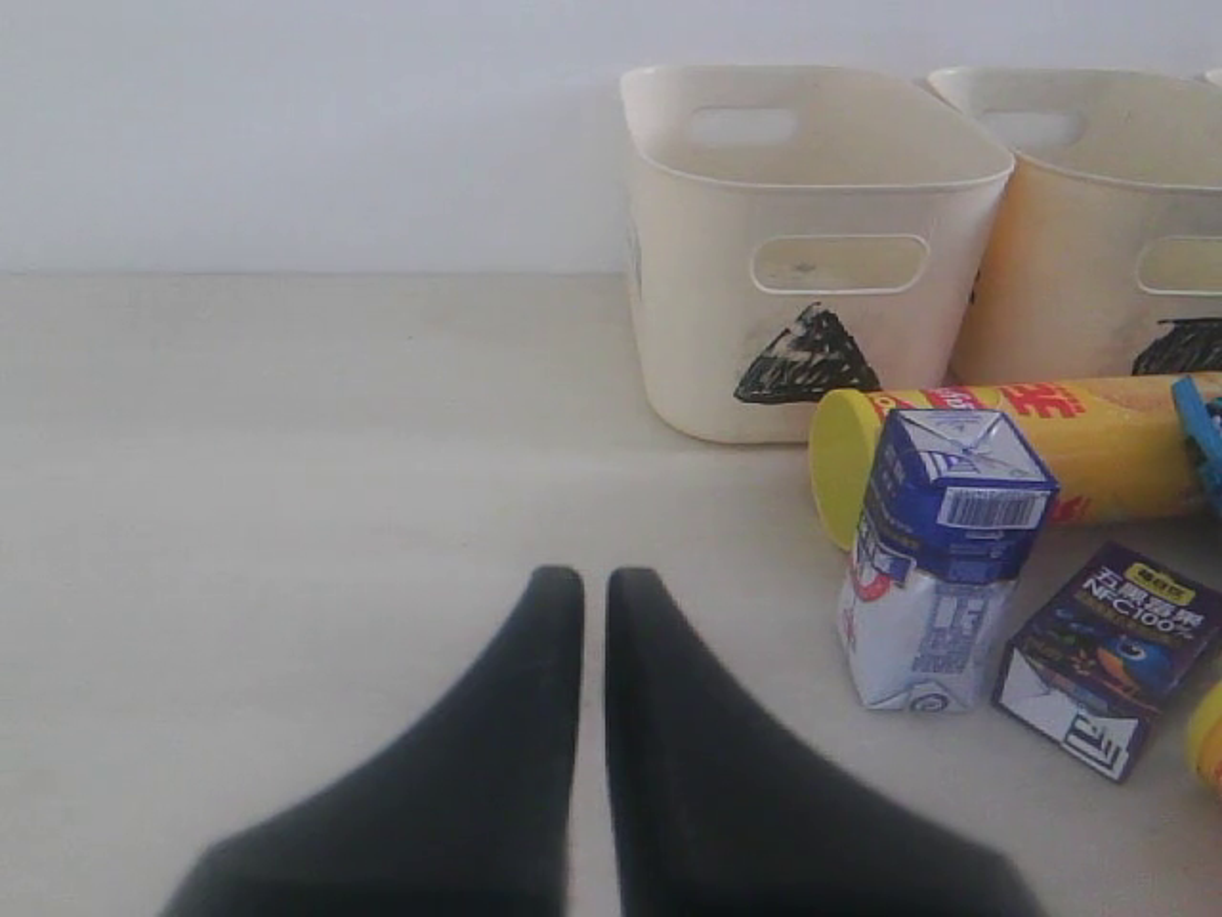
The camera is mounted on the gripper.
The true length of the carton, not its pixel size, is 11.4 cm.
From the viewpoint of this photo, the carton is 30.9 cm away.
